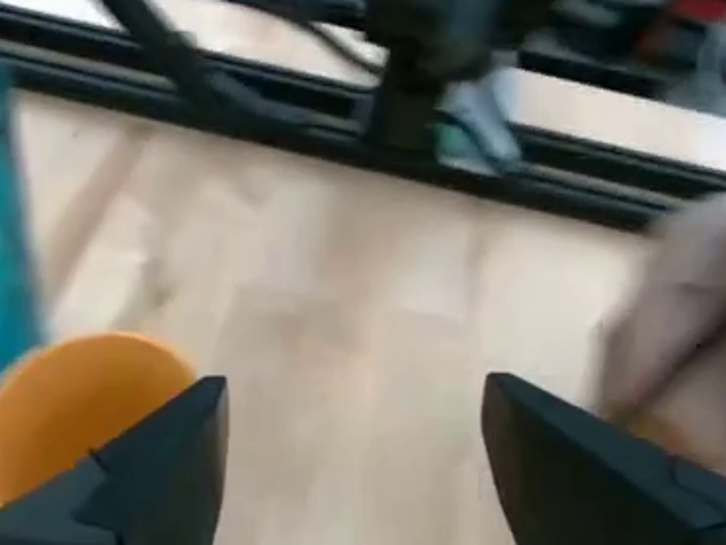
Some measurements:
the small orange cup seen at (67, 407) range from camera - 21.4cm
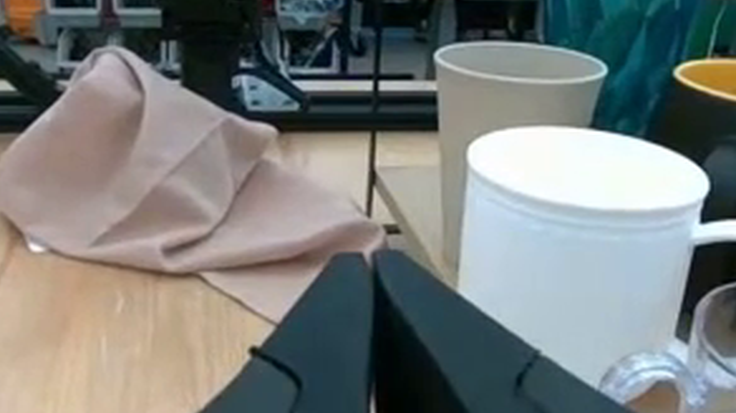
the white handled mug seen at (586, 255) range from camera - 27.7cm
